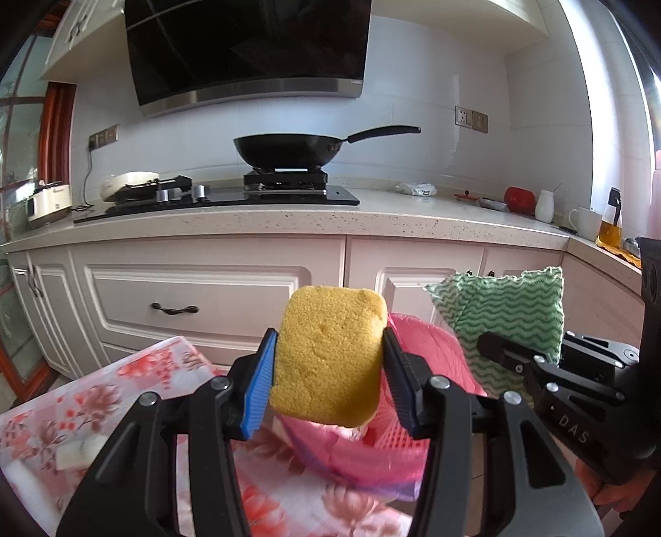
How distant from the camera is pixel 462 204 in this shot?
713mm

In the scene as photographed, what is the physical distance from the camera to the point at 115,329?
518 millimetres

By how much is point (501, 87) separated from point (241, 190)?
1253 mm

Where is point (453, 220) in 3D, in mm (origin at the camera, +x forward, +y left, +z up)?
(408, -220, 90)

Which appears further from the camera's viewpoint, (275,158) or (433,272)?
(275,158)

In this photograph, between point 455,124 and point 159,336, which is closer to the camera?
point 159,336

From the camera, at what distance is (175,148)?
33.39 inches

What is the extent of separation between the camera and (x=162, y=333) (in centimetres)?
52.2

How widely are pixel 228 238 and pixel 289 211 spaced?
128 millimetres

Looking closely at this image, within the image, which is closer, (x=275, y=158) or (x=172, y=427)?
(x=172, y=427)

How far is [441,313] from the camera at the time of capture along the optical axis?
20.1 centimetres

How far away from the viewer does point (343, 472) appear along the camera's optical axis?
0.180 m

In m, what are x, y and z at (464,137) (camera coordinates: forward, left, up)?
(0.872, -0.584, 0.575)

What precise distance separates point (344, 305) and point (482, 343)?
0.108 meters

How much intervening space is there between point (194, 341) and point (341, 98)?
0.950m

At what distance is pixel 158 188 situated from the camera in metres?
0.573

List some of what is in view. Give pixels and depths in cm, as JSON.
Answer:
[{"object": "yellow sponge", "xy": [331, 355], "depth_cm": 10.7}, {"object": "black wok", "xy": [289, 149], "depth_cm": 55.9}, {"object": "pink-lined trash bin", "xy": [394, 460], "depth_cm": 15.2}]

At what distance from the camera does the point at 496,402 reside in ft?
0.219
